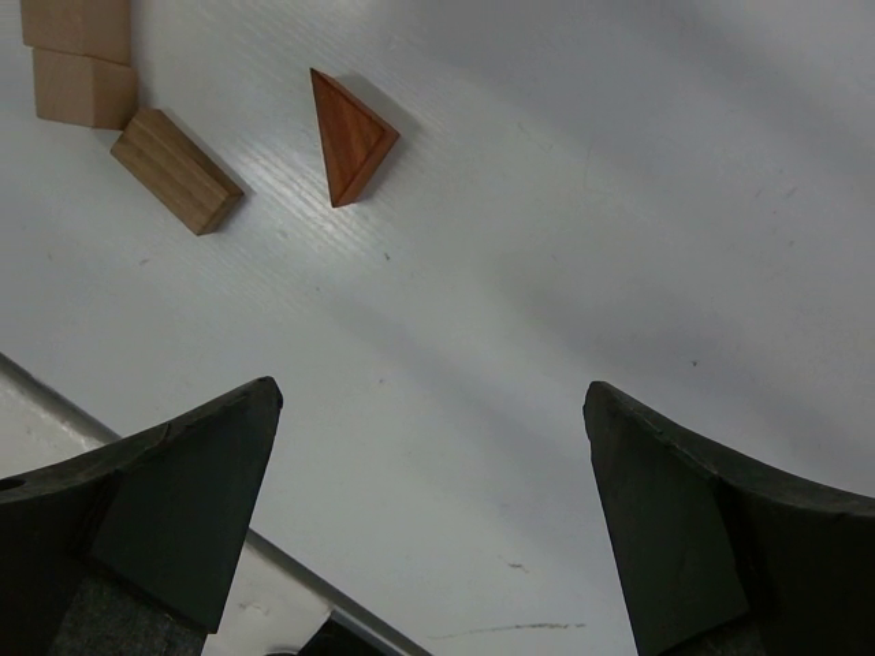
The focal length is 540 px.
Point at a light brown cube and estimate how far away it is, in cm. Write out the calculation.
Pixel: (86, 92)
Edges: (77, 123), (88, 57)
Apparent size = √((88 − 77)² + (123 − 57)²) = 67 px
Physical size ≈ 3.0 cm
Depth = focal length × physical size ÷ apparent size = 540 × 3.0 ÷ 67 = 24.2 cm
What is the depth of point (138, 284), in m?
0.299
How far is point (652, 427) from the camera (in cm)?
10.6
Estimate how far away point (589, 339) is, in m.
0.273
